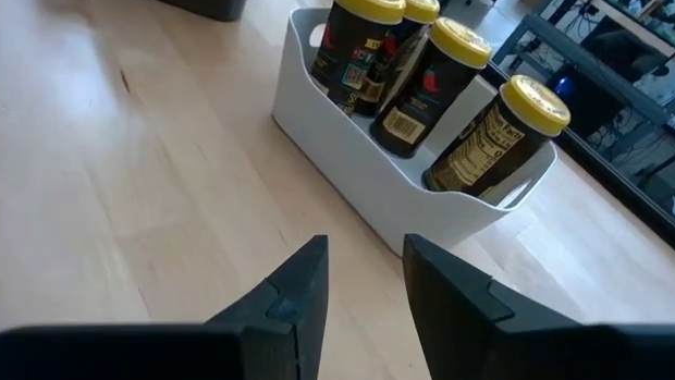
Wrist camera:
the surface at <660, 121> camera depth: 250.7 centimetres
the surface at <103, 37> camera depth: 28.0 centimetres
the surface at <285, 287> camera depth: 7.0 centimetres
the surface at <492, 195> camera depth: 27.0 centimetres
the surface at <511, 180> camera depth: 26.2 centimetres
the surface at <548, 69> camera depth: 292.4 centimetres
